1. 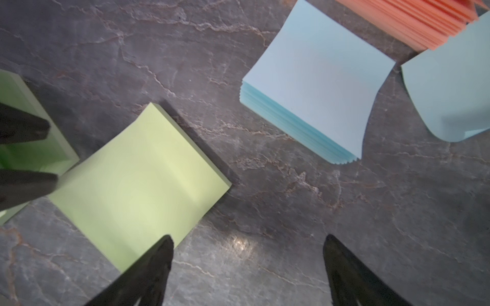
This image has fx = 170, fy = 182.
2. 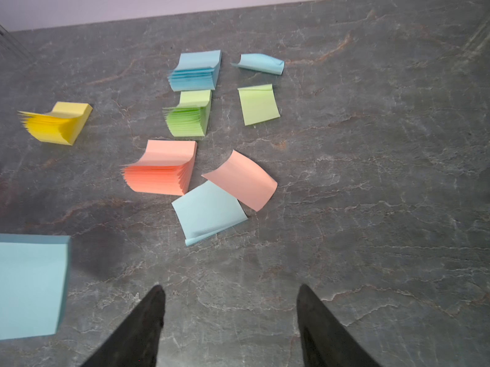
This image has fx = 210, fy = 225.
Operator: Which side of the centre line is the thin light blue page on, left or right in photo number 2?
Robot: left
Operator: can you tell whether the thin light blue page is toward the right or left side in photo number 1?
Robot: right
